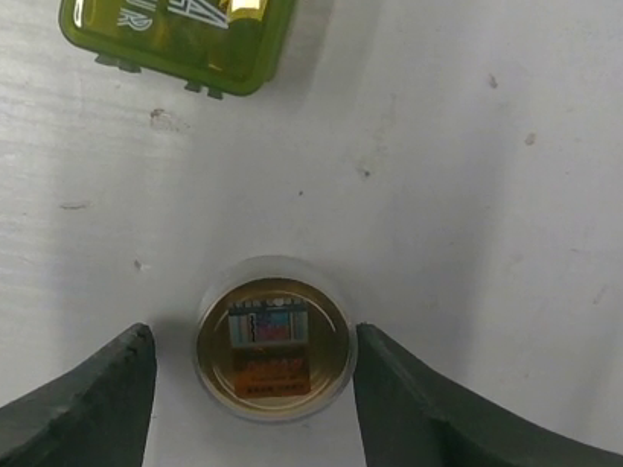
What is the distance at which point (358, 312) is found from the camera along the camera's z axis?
0.15 meters

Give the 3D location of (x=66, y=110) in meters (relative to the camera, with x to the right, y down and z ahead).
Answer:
(-0.057, -0.028, 0.134)

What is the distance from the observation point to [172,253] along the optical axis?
14.4cm

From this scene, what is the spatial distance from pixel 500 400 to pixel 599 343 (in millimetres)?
30

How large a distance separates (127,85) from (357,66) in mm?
53

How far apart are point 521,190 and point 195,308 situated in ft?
0.28

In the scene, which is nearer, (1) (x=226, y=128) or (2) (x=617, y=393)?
(1) (x=226, y=128)

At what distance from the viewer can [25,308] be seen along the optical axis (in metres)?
0.14

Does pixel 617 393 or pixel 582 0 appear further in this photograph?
pixel 617 393

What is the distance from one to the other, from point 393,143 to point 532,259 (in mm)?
47

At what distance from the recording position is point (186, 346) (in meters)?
0.15

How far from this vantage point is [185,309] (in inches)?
5.79

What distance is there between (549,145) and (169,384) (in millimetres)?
111

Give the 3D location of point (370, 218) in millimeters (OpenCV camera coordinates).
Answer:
(14, -4, 147)

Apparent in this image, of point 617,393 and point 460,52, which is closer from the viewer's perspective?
point 460,52

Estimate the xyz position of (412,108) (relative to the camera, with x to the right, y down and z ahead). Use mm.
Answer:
(23, -29, 142)

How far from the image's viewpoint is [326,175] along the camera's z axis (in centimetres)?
14.3

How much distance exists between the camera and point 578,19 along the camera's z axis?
5.57 inches

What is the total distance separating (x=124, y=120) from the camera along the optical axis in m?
0.14

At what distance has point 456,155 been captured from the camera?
146 millimetres

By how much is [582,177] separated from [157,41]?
0.10m
